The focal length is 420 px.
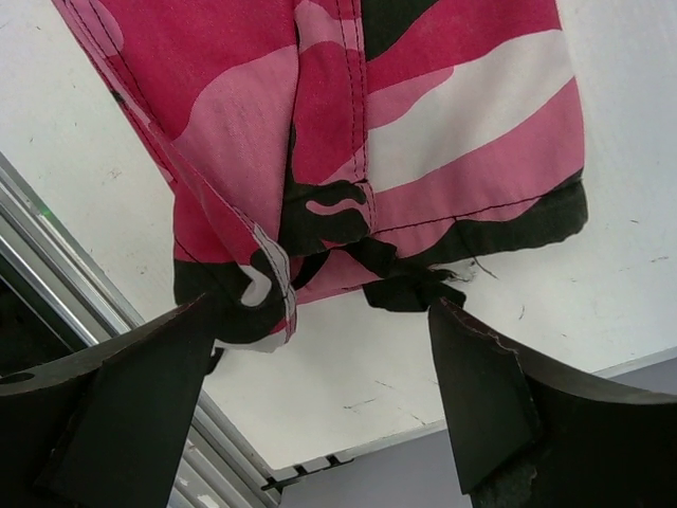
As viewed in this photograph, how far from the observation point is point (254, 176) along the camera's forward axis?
0.563ft

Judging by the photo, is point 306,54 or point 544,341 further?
point 544,341

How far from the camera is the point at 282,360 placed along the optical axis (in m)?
0.250

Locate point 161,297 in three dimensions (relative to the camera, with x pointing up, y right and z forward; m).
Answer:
(-0.022, -0.105, 0.243)

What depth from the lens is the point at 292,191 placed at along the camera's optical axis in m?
0.173

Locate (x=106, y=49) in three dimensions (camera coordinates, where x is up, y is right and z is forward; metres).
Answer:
(0.087, -0.096, 0.169)

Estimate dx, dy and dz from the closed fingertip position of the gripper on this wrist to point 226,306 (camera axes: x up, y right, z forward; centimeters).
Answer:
(-0.2, -3.9, 1.8)

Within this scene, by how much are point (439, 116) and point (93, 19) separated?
0.147m

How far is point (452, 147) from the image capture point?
178 millimetres

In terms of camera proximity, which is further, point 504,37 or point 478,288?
point 478,288

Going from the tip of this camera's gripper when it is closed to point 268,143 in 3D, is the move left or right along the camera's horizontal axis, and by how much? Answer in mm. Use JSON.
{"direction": "left", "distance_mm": 23}

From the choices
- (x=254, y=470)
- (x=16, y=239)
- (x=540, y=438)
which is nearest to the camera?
(x=540, y=438)

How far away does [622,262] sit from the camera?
195mm

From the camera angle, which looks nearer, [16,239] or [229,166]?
[229,166]

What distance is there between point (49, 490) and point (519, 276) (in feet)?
0.647

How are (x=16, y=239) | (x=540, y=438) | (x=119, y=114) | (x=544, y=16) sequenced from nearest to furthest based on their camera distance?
(x=540, y=438) → (x=544, y=16) → (x=119, y=114) → (x=16, y=239)

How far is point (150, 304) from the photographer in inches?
9.72

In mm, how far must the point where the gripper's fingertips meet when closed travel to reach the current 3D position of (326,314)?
83

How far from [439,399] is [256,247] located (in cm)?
15.6

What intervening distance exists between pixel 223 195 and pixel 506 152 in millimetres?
117

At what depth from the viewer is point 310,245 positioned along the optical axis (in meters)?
0.173

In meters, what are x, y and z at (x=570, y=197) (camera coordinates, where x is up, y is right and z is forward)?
(0.025, 0.093, 0.164)

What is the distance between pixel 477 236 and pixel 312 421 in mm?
166

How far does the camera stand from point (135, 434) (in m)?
0.091

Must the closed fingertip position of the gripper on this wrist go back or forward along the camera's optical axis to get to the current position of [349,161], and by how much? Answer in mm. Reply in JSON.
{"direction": "forward", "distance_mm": 28}

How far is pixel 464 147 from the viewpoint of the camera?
0.568 feet
